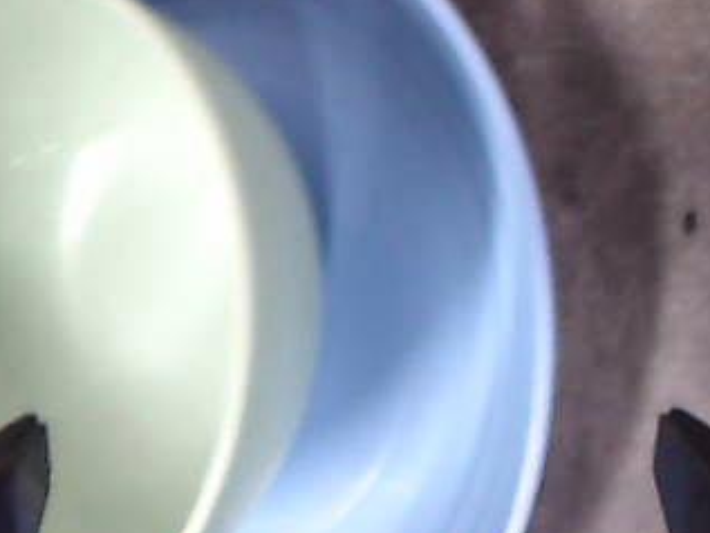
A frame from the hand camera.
The distance between the lens and the surface at (x=310, y=480) is 23 centimeters.
The estimated depth of the surface at (x=135, y=222) from the camera is 25 centimeters.
From the look of it, the surface at (x=119, y=451) is 25 centimeters from the camera.
The surface at (x=32, y=247) and the surface at (x=355, y=357) differ in depth, and the closer of them is the surface at (x=355, y=357).
